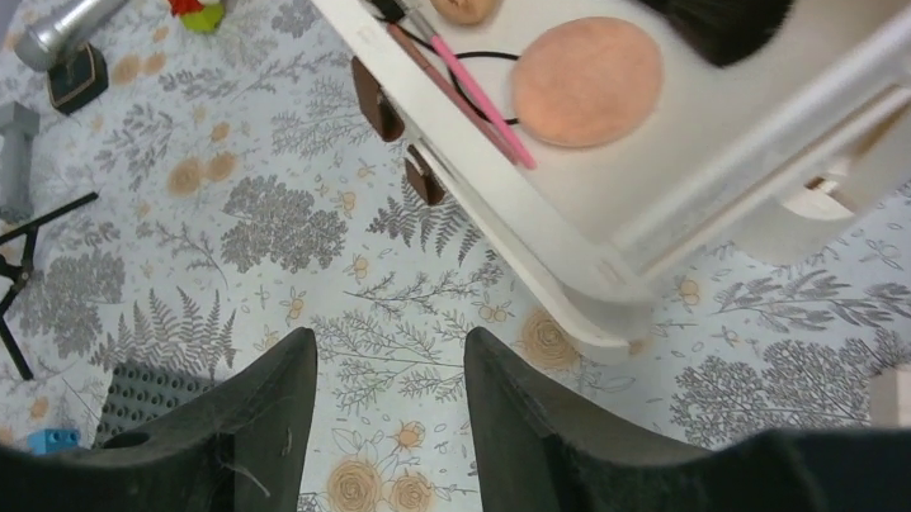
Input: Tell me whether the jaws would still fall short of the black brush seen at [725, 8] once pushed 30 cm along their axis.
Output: No.
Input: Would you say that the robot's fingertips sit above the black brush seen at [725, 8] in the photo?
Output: No.
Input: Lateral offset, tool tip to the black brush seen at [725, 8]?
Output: Roughly 12.7 cm right.
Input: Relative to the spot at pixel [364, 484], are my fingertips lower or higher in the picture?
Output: In the picture, the fingertips appear higher than the spot at pixel [364, 484].
